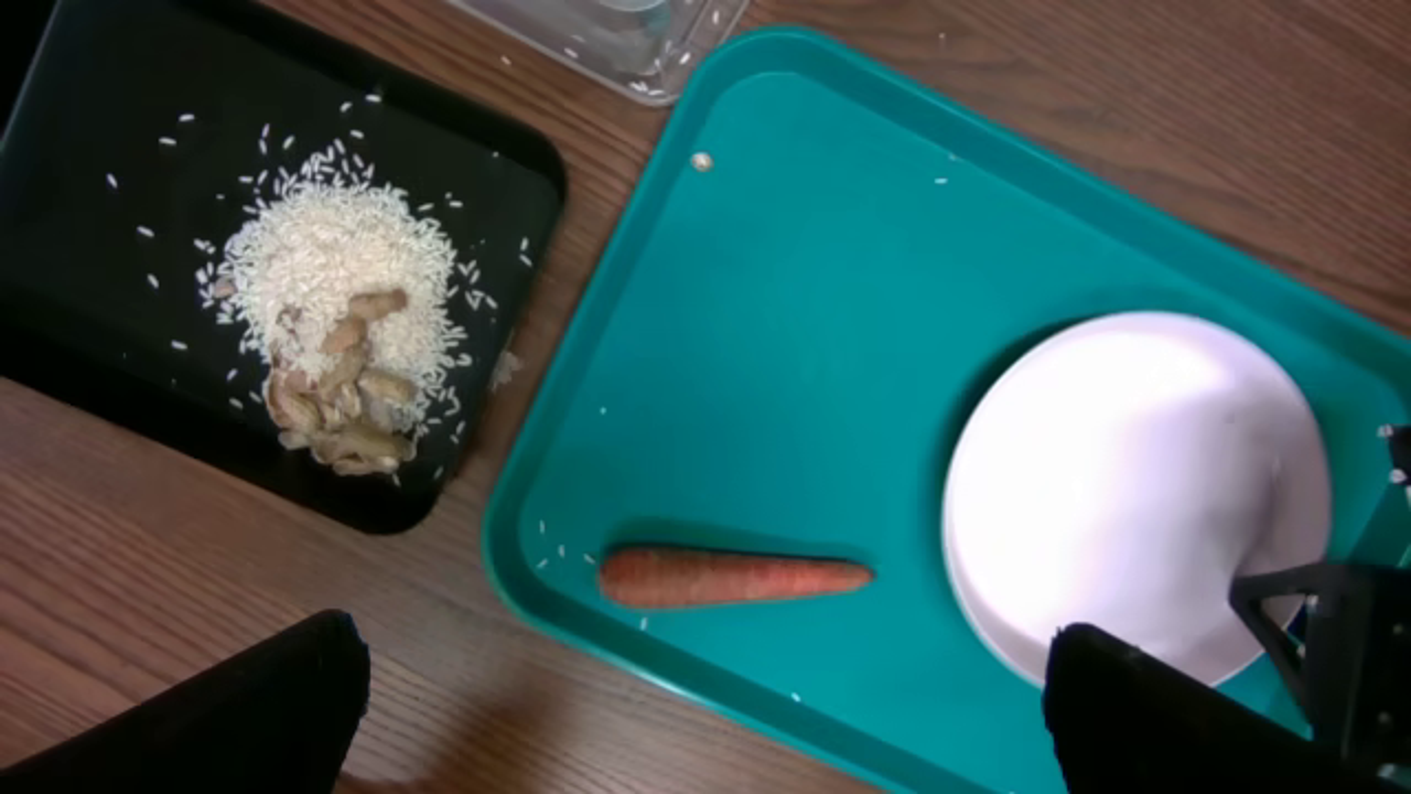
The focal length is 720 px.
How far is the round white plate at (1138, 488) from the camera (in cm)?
35.3
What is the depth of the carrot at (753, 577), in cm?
34.0
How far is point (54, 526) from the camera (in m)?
0.34
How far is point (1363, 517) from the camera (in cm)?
35.6
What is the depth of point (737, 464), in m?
0.35
